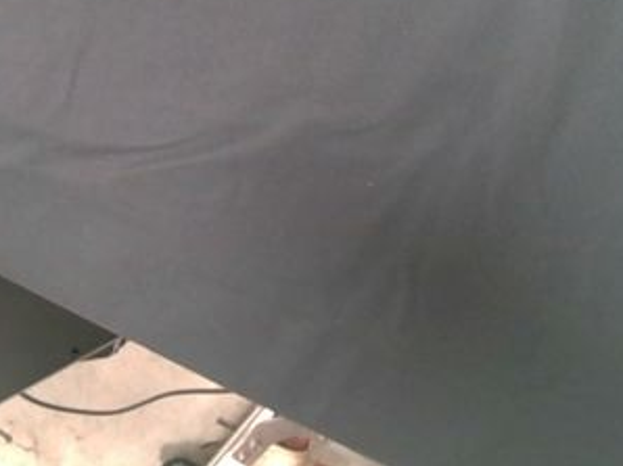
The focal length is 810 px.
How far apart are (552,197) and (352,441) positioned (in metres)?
0.144

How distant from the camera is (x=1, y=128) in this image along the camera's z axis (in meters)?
0.317

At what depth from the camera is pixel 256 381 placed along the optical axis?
1.224ft

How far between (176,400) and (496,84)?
106.6 cm

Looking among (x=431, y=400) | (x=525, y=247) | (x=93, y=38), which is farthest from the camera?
(x=431, y=400)

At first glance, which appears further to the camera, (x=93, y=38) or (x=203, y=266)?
(x=203, y=266)

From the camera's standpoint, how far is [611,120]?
0.338 metres

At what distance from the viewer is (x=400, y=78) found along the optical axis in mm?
325

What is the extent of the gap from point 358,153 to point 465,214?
0.054m

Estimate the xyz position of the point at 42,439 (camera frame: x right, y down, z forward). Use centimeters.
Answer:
(-43.8, 33.5, 131.6)

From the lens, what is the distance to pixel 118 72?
31.3cm

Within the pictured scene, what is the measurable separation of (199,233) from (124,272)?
0.124ft

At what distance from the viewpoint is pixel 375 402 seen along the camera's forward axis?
382 millimetres

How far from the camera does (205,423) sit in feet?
4.327

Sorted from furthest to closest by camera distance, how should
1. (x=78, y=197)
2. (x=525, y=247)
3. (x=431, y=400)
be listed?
(x=431, y=400)
(x=525, y=247)
(x=78, y=197)

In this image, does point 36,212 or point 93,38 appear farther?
point 36,212

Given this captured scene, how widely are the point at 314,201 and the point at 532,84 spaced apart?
100 millimetres

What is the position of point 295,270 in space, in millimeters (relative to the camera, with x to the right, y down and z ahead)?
(-8, 16, 353)

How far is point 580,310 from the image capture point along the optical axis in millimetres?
373

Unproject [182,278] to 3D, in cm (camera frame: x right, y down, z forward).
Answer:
(-5.6, 2.0, 35.1)

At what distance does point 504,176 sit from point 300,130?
8.8 centimetres

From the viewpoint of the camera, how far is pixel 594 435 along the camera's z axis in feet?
1.307

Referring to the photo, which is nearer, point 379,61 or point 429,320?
point 379,61
